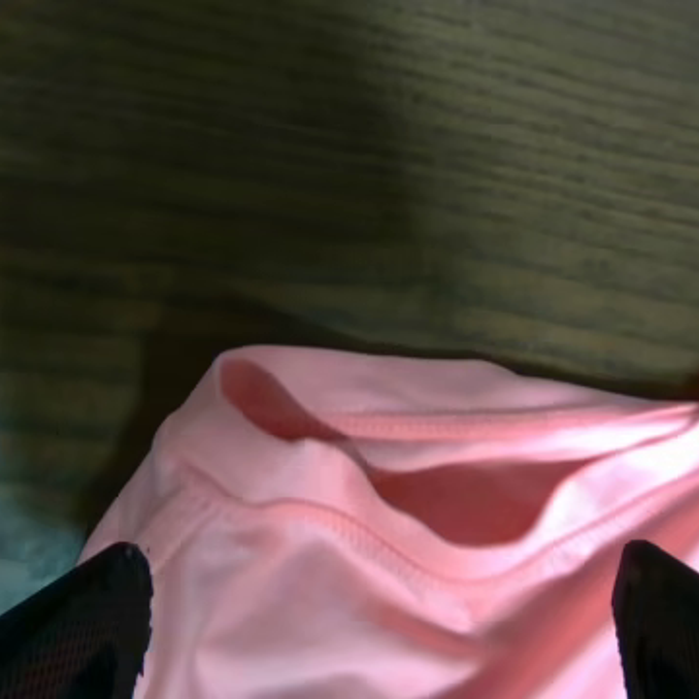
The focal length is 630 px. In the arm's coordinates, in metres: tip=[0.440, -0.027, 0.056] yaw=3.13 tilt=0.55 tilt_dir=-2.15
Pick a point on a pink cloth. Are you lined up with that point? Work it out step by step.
Pink cloth: pixel (381, 507)
Going straight down, the gripper lands at: (299, 499)
Error right in the picture ≈ 0.020 m
Error up in the picture ≈ -0.004 m
Picture right, in the arm's axes = (cos(yaw), sin(yaw)) = (cos(3.13), sin(3.13)) = (-1.000, 0.012)
Picture up, in the arm's axes = (-sin(yaw), cos(yaw)) = (-0.012, -1.000)
Move = error right × picture right + error up × picture up = 0.020 × (-1.000, 0.012) + (-0.004) × (-0.012, -1.000) = (-0.020, 0.004) m
New position = tip + move = (0.440, -0.027) + (-0.020, 0.004) = (0.420, -0.023) m
Length of the move = √((-0.020)² + 0.004²) = 0.02040 m
Lined up (within 0.02 m)? 0.02040 ≥ 0.02, so no
